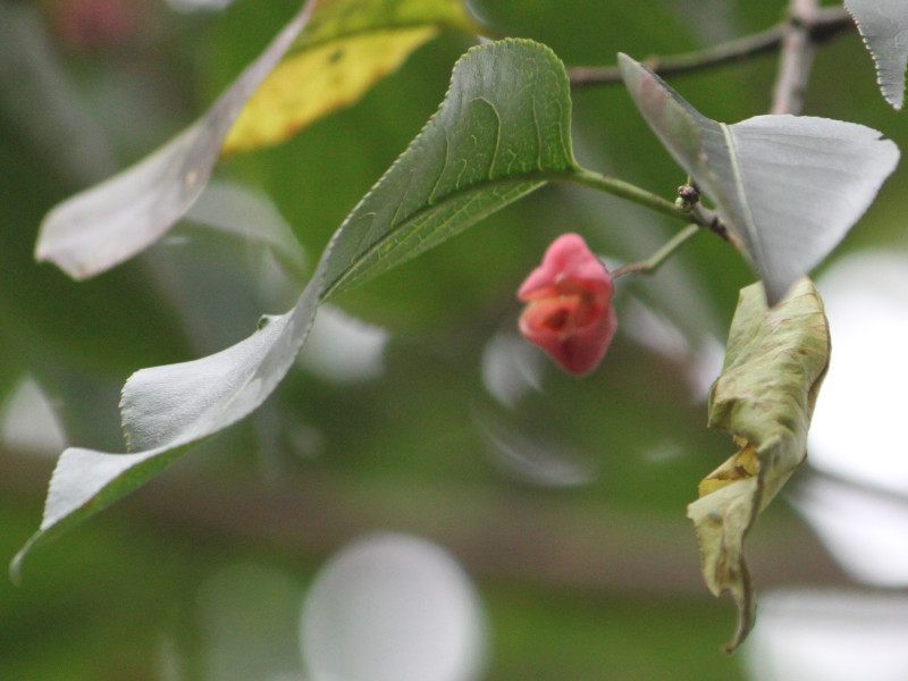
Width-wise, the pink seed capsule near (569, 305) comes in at 1 cm.
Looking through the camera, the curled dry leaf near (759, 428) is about 16 cm away.
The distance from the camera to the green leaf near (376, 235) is 17 cm.
